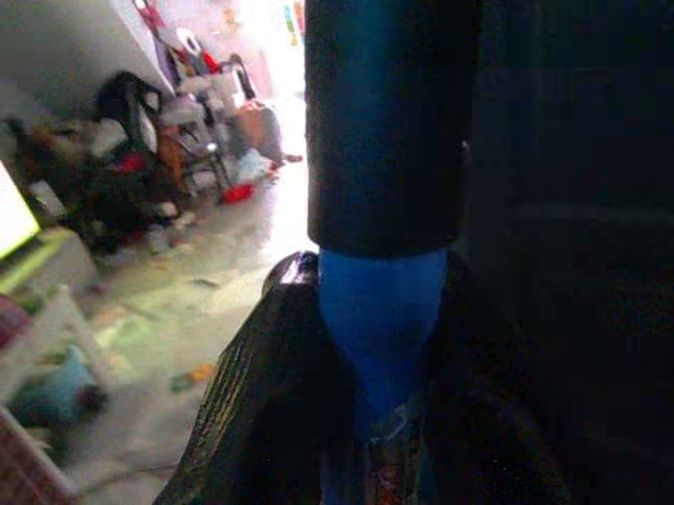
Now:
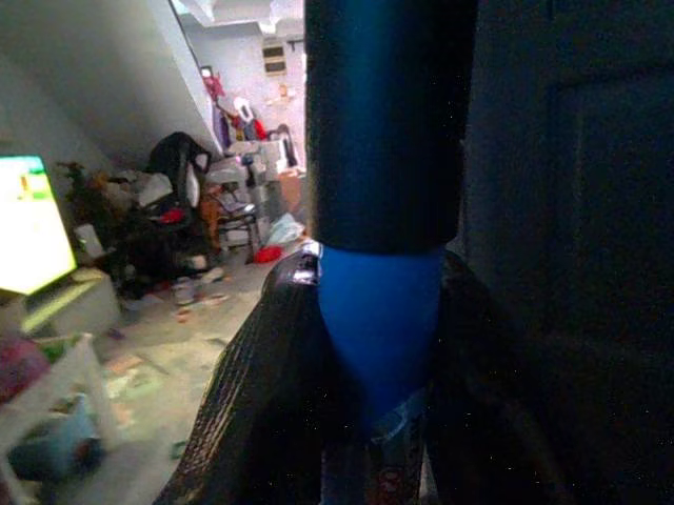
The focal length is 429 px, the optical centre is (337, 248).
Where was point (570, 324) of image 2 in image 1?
[538, 197]
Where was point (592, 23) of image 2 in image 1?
out of view
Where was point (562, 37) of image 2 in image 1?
out of view
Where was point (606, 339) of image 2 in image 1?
[572, 205]
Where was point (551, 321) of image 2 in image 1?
[520, 197]
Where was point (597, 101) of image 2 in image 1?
out of view
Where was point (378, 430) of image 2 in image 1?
on the gripper
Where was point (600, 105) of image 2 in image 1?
out of view
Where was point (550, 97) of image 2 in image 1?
out of view
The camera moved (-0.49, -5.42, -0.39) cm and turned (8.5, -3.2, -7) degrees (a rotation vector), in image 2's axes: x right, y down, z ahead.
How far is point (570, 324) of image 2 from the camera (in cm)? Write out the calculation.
In image 1: (538, 197)
Lens distortion: small
Corrected for the turn = (538, 197) rotated by (-8.5, 3.2, 7) degrees = (568, 287)
Disparity in y = 287 - 324 = -37 px
Pixels from centre = 287 - 248 = 39 px
Depth = (focal length * move down - pixels from centre * move ahead) / disparity = (429 * (-5.42) - 39 * (-0.39)) / (-37) = (-2325.18 - (-15.21)) / (-37) = -2309.97 / (-37) = 62.4 cm
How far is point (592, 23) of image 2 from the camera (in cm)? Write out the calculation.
In image 1: out of view, so can't triangulate
Estimated depth ~ 49.7 cm
